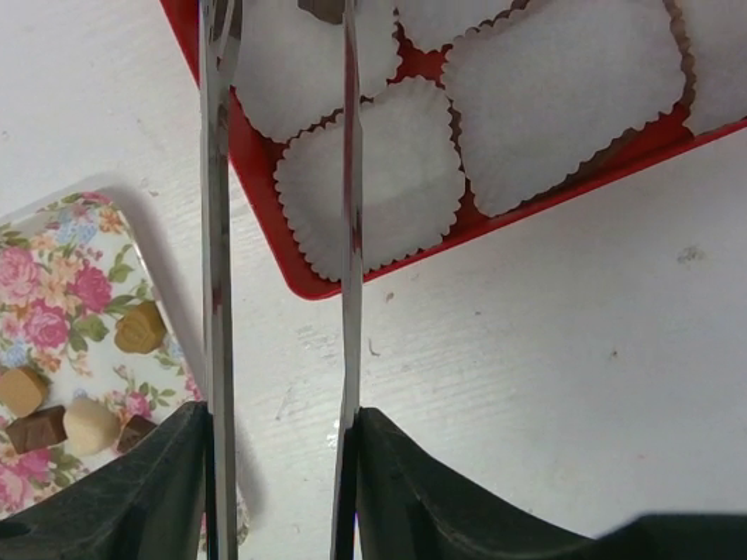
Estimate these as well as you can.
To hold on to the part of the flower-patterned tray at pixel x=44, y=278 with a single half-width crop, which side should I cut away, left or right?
right
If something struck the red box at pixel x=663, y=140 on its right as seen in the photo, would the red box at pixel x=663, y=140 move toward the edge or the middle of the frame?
the middle
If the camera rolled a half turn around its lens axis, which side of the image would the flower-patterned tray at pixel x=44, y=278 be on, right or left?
right
